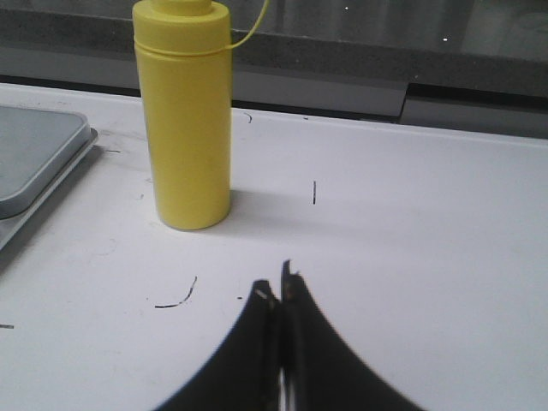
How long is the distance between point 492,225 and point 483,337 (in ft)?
0.43

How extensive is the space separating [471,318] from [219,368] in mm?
268

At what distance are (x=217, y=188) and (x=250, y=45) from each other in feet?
0.73

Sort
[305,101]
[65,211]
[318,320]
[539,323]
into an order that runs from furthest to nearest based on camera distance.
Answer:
[305,101] → [65,211] → [539,323] → [318,320]

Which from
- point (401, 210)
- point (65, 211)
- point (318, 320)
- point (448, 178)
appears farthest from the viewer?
point (448, 178)

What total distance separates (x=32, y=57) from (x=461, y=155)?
0.53 m

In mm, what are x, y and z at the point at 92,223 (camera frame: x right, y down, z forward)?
(-144, 22, 343)

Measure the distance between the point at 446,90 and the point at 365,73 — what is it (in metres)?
0.11

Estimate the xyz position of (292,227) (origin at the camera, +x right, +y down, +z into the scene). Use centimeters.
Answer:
(1.8, 2.7, 35.6)

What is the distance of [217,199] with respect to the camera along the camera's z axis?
13.33 inches

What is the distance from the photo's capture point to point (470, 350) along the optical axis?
0.889 ft

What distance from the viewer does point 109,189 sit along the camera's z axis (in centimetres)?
38.0

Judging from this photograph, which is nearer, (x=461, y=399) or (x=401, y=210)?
(x=461, y=399)

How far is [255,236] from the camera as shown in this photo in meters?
0.34

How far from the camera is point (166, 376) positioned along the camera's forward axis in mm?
242

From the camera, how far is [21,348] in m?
0.25

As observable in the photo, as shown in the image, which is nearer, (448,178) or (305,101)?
(448,178)

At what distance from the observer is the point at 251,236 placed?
34.3 cm

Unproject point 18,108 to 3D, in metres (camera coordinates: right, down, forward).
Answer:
(-0.245, -0.085, 0.411)

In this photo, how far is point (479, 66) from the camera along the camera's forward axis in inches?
18.25

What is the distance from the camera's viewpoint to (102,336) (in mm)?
260

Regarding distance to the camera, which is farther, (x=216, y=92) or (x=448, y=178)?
(x=448, y=178)

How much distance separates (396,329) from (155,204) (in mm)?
218
